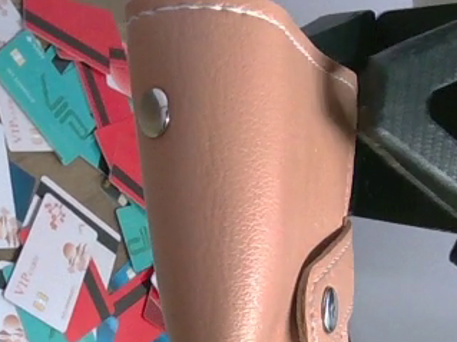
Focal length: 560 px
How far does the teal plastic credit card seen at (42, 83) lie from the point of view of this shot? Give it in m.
0.413 metres
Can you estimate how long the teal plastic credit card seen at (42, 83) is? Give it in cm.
10.5 centimetres
